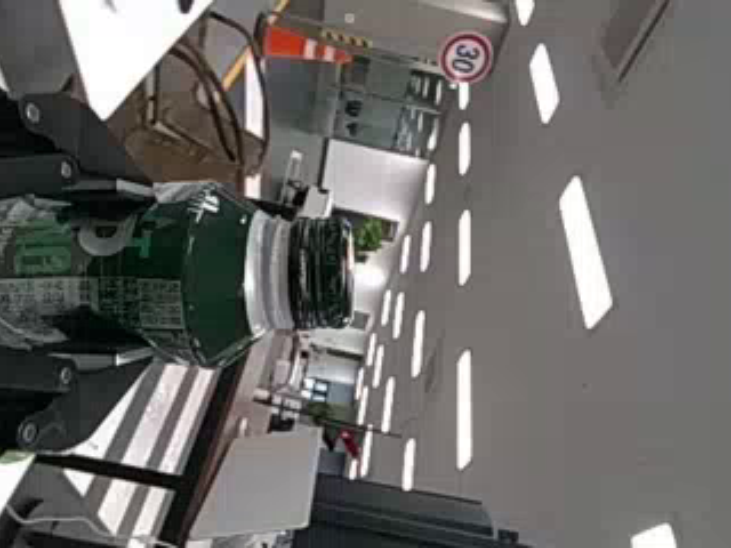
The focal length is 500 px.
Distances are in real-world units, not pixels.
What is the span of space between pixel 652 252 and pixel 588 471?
1.265m

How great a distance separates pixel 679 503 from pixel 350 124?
8.349 m

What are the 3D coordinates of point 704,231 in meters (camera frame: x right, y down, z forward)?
(1.535, -0.192, 2.254)

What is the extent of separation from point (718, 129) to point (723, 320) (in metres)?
0.908

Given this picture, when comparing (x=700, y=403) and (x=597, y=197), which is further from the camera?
(x=597, y=197)

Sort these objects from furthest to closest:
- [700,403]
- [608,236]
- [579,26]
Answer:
[579,26] > [608,236] > [700,403]

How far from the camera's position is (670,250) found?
97.21 inches

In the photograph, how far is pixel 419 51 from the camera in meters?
7.304

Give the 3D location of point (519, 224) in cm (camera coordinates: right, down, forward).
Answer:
(144.9, -46.5, 468.6)

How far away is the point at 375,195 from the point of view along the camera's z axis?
881.1 centimetres

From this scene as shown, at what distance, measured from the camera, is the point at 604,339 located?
2.924 metres

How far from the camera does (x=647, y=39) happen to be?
10.165ft

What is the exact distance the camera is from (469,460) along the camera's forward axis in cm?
457.9

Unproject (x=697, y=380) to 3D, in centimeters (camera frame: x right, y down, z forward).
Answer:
(141.7, 45.4, 212.5)

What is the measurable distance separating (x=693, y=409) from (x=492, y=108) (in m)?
5.265

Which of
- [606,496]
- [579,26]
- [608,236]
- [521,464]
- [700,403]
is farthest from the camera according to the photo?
[579,26]

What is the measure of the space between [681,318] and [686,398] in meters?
0.365

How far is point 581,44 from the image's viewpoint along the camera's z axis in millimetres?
4127

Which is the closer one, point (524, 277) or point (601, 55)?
point (601, 55)

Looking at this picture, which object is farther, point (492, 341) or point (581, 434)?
point (492, 341)

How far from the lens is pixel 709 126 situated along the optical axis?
2.346 m

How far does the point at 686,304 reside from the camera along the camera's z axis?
7.462 feet

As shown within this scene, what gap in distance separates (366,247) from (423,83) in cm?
350.4
